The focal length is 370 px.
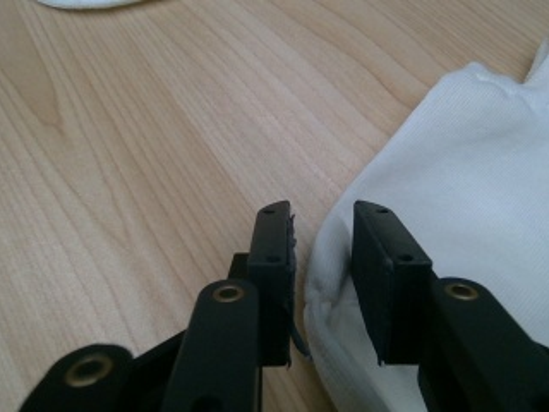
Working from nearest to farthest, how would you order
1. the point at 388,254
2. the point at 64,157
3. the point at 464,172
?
the point at 388,254, the point at 464,172, the point at 64,157

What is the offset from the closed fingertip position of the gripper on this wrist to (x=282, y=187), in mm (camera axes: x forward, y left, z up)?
(11, 11, 12)

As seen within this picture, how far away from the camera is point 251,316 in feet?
0.201

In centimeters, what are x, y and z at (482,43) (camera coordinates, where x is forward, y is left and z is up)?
(15.3, -8.8, 6.9)

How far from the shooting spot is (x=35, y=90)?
13.8cm

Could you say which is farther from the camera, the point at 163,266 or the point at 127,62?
the point at 127,62

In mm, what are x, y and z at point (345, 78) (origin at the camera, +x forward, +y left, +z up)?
(143, -28, 50)

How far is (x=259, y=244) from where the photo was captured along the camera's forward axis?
77mm

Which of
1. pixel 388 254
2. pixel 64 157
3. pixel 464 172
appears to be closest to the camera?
pixel 388 254

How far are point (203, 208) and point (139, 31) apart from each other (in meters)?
0.083

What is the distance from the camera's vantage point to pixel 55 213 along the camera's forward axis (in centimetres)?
11.8

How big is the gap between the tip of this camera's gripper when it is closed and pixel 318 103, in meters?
0.051

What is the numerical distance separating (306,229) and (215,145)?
47mm

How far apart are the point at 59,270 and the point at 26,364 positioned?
0.025 m

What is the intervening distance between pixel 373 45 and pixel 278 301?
0.402 feet

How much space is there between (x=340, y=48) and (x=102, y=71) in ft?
0.304

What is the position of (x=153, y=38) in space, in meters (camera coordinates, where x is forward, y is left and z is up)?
(0.150, 0.048, 0.066)

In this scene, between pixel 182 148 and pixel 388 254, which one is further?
pixel 182 148

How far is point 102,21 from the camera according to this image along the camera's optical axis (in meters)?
0.153

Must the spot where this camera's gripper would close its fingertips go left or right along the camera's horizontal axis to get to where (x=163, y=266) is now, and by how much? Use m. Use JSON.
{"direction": "left", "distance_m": 0.046}

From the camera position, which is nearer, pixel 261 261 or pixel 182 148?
pixel 261 261

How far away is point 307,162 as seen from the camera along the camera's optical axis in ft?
0.417

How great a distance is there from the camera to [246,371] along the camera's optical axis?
0.168 feet

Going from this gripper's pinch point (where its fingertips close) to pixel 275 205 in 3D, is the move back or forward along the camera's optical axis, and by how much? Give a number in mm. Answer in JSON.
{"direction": "back", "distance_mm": 18}

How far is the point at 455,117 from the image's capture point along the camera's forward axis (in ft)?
0.388

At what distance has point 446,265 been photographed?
9.2 cm

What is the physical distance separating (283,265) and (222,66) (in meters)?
0.101
